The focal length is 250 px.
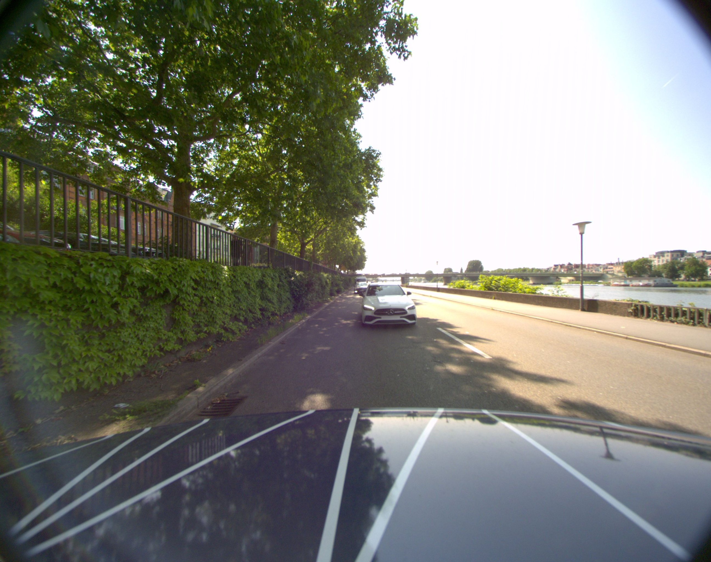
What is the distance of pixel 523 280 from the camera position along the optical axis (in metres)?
19.0

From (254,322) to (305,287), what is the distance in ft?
17.9

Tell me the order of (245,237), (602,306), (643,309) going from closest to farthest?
(643,309) < (602,306) < (245,237)

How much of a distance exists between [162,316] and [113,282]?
46.6 inches

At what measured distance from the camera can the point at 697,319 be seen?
24.2 ft

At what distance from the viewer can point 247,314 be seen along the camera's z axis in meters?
7.24

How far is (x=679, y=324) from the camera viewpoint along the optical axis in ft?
25.3

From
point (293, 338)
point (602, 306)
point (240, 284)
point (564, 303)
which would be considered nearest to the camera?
point (240, 284)

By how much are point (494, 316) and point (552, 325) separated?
2.52 metres

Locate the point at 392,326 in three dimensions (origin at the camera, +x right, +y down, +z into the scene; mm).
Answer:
(1287, 1529, 9010)

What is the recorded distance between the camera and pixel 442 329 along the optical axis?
8237mm

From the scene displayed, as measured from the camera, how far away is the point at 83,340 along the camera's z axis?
3081 mm

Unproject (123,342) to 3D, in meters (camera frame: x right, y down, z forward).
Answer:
(-3.32, 0.83, 3.55)

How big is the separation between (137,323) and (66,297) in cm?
109

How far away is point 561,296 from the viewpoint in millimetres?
14522

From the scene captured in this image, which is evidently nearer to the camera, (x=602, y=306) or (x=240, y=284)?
(x=240, y=284)

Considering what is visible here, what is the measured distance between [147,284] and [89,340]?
1029 mm

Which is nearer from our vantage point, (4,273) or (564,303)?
(4,273)

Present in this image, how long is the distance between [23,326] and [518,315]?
1374cm

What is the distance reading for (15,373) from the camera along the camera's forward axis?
249 centimetres

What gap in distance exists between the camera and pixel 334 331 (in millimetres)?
8456

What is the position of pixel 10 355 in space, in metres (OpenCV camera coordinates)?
(-3.40, 0.70, 2.44)

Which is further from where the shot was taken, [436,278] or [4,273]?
[436,278]
